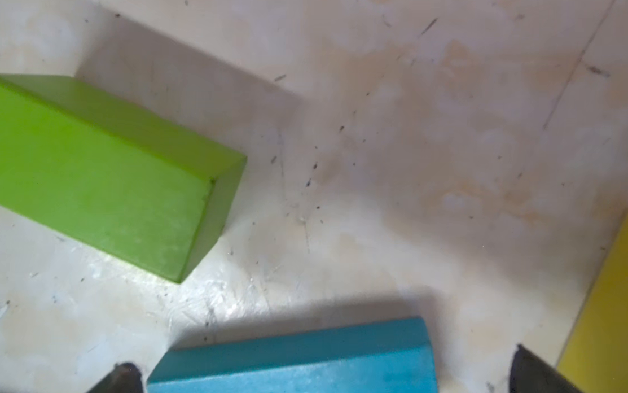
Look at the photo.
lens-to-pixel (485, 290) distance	4.9 in
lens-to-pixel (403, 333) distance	4.8 in
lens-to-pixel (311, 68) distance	4.4 in
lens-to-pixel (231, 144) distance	4.7 in
